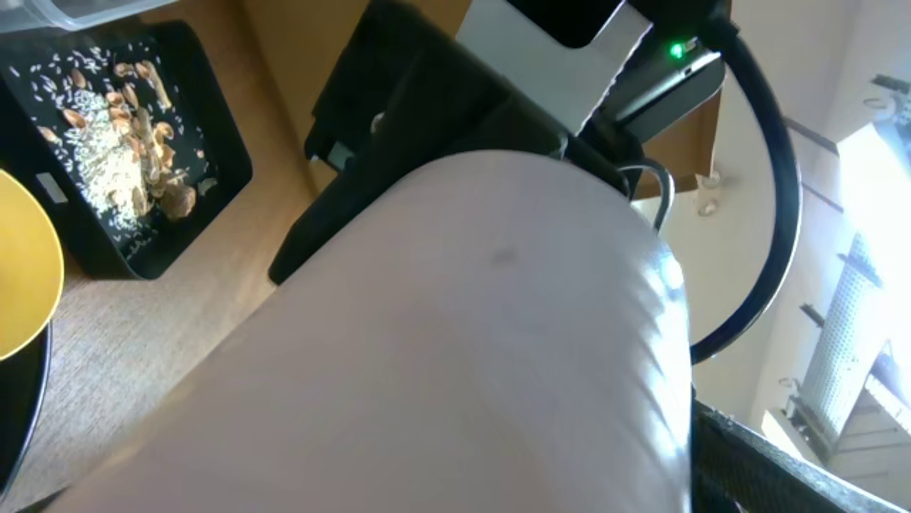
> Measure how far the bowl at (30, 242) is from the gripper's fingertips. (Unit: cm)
33.0 cm.
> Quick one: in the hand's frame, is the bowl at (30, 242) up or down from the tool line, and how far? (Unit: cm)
4.5 cm down.
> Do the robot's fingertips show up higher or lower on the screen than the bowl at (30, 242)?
Lower.
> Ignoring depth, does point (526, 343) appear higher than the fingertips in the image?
Yes.
